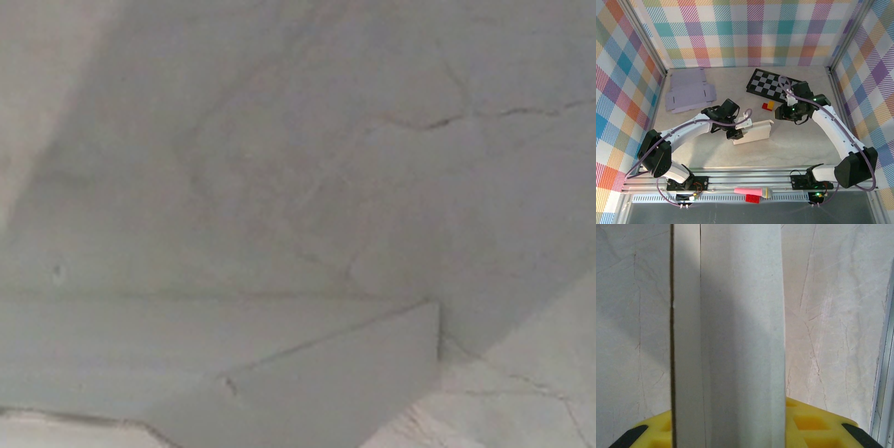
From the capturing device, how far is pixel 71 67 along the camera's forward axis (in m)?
0.323

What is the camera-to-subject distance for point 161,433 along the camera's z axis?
148 millimetres

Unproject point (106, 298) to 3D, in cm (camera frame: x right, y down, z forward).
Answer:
(-7.2, 2.8, 32.3)

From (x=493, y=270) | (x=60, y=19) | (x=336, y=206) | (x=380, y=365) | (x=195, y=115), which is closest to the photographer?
(x=380, y=365)

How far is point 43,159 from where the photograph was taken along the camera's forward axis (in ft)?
1.092

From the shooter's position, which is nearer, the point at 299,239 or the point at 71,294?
the point at 299,239

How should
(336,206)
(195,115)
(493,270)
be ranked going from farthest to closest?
1. (195,115)
2. (336,206)
3. (493,270)

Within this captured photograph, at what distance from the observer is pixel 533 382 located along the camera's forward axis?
0.845 feet

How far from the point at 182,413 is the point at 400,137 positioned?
14.0cm

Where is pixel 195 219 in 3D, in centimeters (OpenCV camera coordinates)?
(-3.6, -0.1, 30.5)

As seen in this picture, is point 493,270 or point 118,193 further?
point 118,193

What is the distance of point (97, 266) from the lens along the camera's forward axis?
325 millimetres

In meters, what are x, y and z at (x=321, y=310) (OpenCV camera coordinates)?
(0.007, 0.026, 0.261)

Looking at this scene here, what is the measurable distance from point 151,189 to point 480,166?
0.389 ft

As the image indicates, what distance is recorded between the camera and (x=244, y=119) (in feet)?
0.963

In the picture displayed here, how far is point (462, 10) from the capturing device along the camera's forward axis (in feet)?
0.850

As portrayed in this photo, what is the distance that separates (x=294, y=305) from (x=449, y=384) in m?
0.054

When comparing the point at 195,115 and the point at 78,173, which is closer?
the point at 195,115

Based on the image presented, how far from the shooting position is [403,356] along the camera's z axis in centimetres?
24.7

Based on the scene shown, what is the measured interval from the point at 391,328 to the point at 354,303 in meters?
0.030

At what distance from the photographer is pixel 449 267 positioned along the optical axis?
0.875 ft

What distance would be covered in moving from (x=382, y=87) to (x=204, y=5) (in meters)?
0.071

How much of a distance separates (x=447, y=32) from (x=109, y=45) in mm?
124
